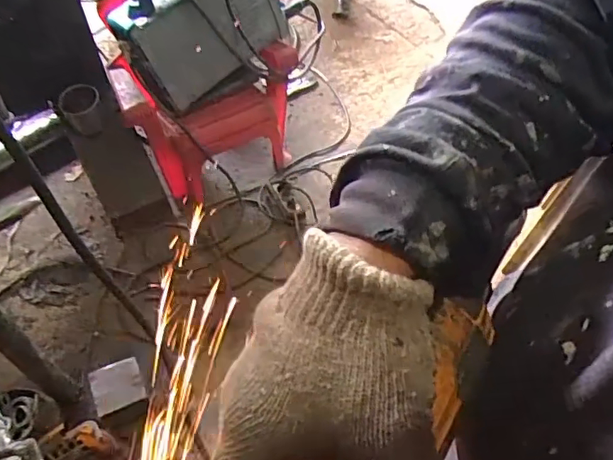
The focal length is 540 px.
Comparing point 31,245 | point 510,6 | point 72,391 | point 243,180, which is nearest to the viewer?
point 510,6

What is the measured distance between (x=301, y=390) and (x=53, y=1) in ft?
3.846

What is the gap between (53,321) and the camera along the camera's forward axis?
127.1 cm

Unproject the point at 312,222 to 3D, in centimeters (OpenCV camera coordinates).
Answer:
(1.7, -2.1, 150.3)

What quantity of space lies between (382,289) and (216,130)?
4.199 feet

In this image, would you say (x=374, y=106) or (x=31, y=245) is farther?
(x=374, y=106)

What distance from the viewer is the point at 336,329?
0.211 m

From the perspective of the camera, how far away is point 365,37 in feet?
6.421

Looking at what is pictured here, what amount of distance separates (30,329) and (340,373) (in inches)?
48.91

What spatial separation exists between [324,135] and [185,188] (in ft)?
1.514

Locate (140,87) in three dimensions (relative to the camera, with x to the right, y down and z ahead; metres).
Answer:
(-0.385, -0.329, 1.250)

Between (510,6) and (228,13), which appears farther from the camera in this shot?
(228,13)

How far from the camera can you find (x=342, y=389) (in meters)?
0.202

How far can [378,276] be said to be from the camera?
0.693 feet

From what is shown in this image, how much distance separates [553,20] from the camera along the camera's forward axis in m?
0.255

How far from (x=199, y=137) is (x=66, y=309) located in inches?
20.78

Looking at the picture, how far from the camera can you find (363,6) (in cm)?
202.8

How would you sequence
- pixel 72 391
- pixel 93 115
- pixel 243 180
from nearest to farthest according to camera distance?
pixel 72 391 → pixel 93 115 → pixel 243 180

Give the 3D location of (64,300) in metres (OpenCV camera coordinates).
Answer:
(-0.580, 0.170, 1.298)

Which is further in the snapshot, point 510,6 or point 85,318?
point 85,318

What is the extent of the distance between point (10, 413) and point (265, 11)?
3.474 feet

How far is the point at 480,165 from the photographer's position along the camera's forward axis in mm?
242

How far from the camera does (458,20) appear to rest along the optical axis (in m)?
2.055
